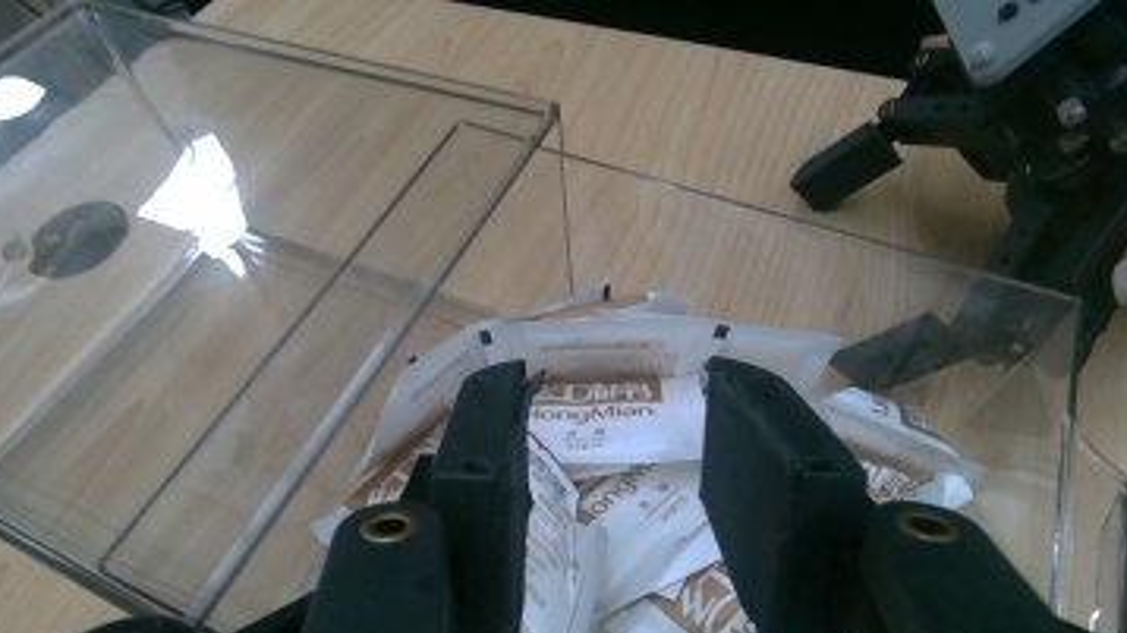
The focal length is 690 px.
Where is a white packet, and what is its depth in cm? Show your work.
Pixel: (643, 502)
Opposite edges: (633, 466), (662, 588)
Size in pixels = sqrt((662 - 633)**2 + (588 - 466)**2) = 125 px
Real size ~ 3.3 cm
Depth = focal length * real size / size in pixels = 690 * 3.3 / 125 = 18.2 cm
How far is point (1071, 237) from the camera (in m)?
0.204
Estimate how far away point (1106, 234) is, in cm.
19.5
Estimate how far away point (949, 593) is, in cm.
6.0
